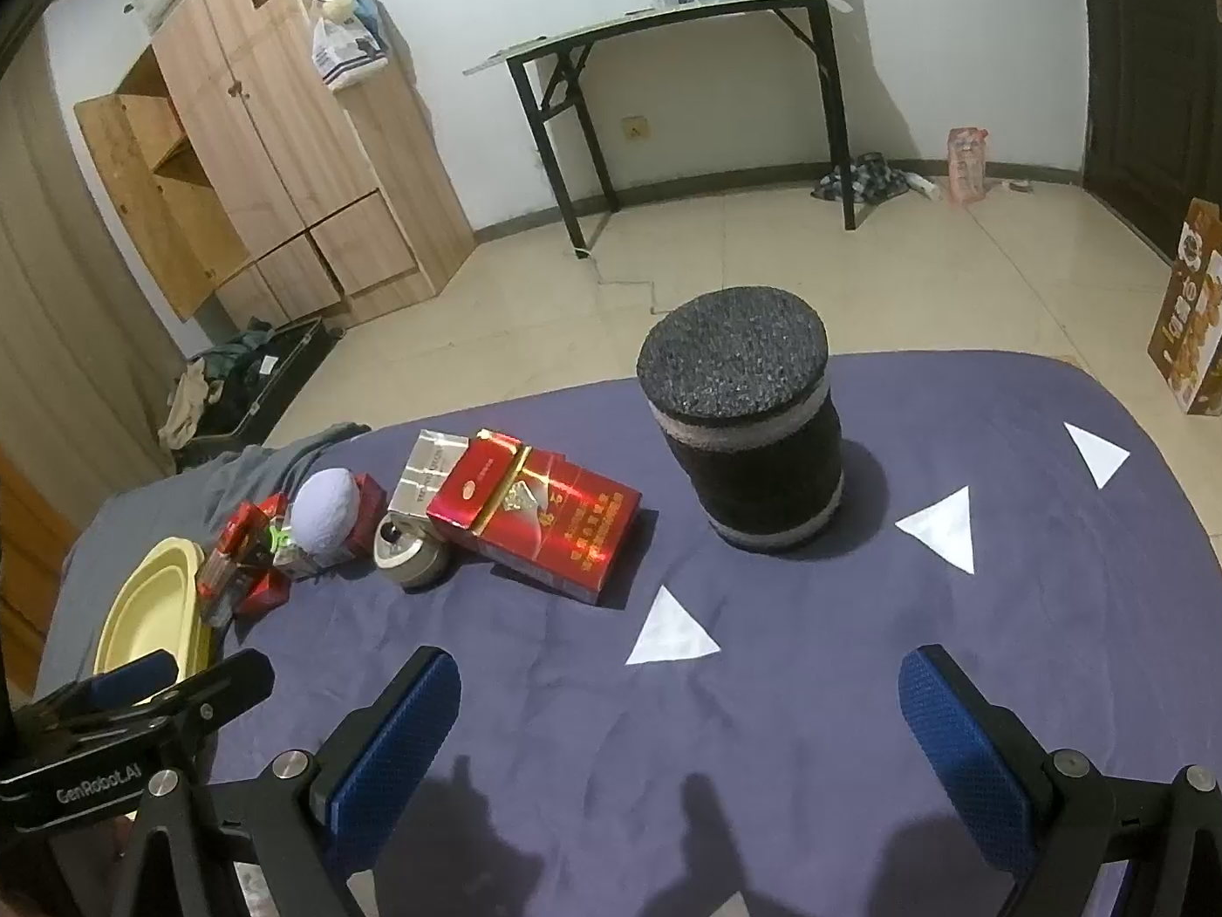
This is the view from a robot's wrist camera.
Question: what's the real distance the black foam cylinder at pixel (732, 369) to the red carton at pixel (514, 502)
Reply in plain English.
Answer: Just about 13 centimetres.

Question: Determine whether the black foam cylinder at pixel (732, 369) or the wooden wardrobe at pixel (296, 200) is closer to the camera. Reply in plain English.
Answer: The black foam cylinder is nearer the lens.

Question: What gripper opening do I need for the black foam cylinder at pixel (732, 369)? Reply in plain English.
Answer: About 6 centimetres across.

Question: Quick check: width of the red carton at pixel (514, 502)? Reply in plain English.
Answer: Probably around 6 centimetres.

